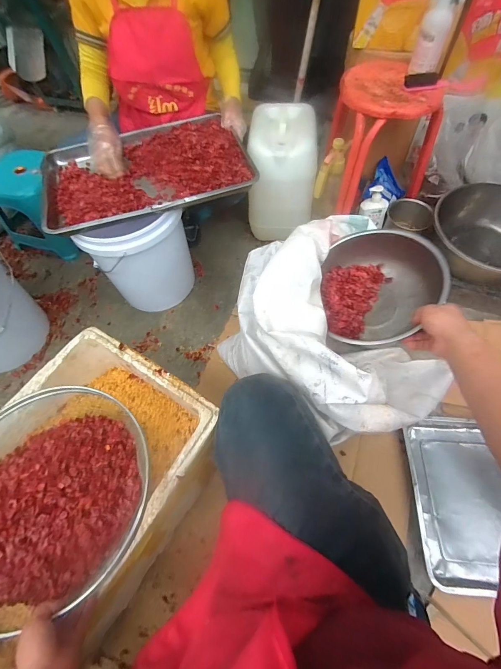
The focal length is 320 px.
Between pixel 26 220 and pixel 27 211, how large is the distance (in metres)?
0.04

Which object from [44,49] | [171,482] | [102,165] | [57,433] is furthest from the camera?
[44,49]

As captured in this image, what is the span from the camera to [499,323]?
105.2 cm

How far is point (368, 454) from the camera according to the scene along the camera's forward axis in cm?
92.3

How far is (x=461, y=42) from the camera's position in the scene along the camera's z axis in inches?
41.72

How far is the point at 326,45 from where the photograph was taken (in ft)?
4.47

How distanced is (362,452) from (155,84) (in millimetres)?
1279

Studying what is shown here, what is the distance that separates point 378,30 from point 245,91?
1.19 m

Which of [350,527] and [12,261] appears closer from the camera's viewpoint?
[350,527]

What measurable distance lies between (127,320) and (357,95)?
101.7cm

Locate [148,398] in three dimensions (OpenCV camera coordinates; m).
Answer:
(-0.264, 0.164, 0.838)

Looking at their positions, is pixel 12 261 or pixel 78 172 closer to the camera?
pixel 78 172

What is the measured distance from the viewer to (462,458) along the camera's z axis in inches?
33.83

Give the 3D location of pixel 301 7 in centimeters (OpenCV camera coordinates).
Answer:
(27.6, -178.4, 170.6)

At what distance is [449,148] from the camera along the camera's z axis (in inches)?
50.69

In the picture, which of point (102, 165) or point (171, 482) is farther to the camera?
point (102, 165)

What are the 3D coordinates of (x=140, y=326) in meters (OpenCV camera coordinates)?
(-0.402, -0.028, 1.174)

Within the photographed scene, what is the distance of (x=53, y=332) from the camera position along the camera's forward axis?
1.18m

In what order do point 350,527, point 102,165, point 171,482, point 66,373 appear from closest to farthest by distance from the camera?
point 350,527, point 171,482, point 66,373, point 102,165

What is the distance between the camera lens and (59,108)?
2.02 metres

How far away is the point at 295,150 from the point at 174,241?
478 mm

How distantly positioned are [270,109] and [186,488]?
3.932ft

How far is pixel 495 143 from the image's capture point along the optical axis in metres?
1.19
